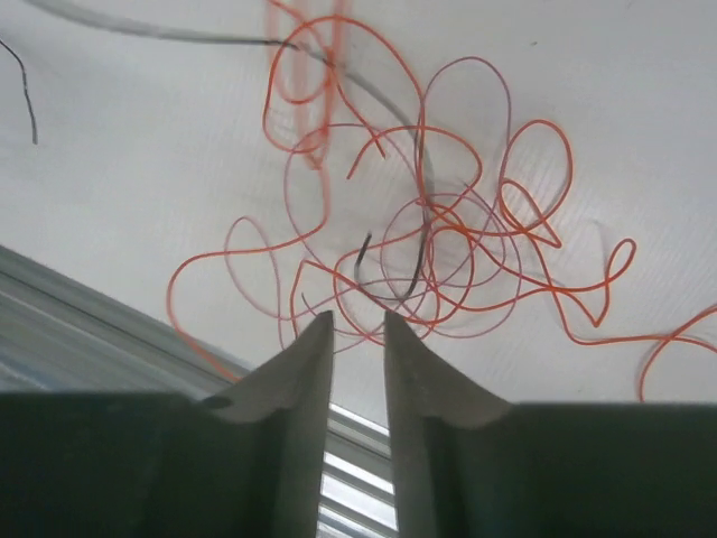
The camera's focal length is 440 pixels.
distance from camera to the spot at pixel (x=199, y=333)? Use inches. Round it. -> 13 inches
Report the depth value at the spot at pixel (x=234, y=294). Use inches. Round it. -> 13 inches
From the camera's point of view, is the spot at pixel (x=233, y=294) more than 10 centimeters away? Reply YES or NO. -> YES
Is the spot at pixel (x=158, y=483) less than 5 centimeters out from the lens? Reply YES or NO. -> YES
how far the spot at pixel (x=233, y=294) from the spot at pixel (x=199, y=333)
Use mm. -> 45 millimeters
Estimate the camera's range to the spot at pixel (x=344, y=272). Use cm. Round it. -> 30 centimeters
